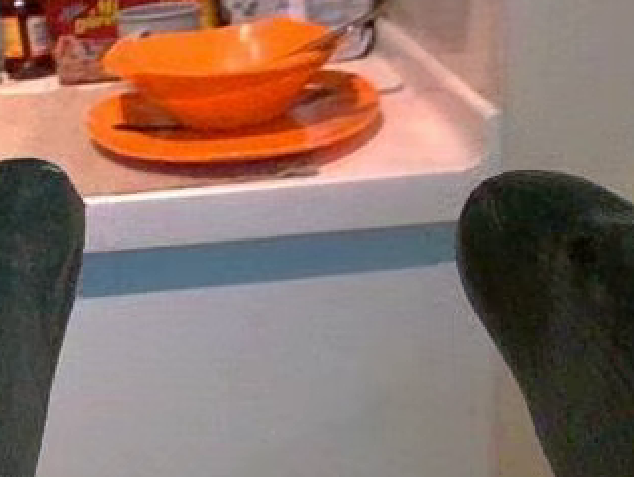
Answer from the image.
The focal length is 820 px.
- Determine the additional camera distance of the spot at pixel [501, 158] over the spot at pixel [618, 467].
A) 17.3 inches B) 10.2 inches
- A) 17.3 inches
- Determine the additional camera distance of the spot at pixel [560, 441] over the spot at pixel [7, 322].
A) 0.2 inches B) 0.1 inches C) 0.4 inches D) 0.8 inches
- D) 0.8 inches
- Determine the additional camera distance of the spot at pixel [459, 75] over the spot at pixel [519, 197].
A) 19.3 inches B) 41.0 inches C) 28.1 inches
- A) 19.3 inches
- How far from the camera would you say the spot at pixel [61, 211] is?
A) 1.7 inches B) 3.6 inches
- B) 3.6 inches
